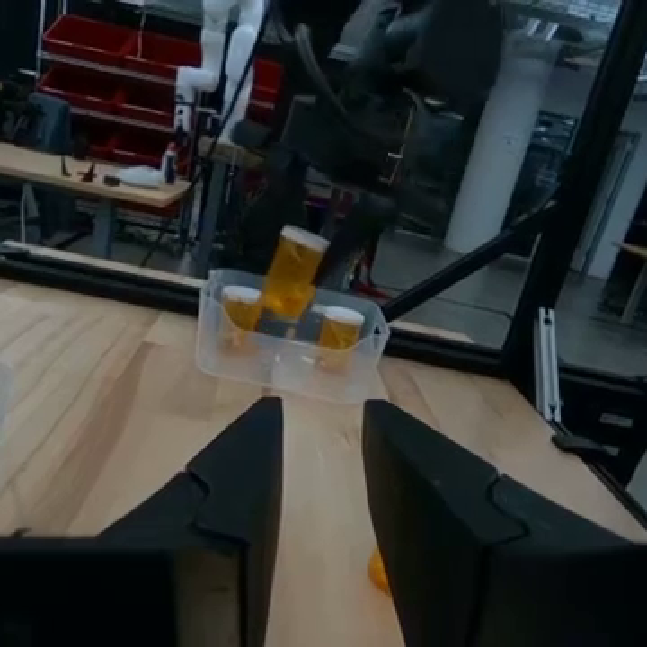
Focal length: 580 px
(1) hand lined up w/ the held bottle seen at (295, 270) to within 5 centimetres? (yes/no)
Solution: no
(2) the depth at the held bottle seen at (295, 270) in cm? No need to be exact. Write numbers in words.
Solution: forty-nine centimetres
